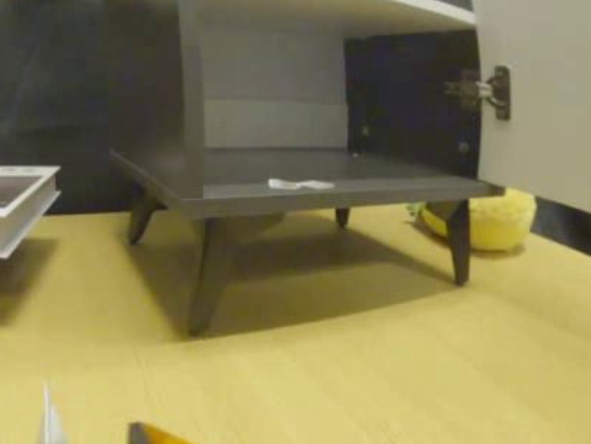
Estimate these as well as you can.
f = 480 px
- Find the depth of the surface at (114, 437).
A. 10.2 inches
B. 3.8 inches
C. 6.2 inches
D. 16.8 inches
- A.
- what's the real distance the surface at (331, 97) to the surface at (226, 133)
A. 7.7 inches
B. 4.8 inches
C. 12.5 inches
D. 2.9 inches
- A.
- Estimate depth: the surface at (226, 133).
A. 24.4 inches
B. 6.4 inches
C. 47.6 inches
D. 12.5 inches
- A.
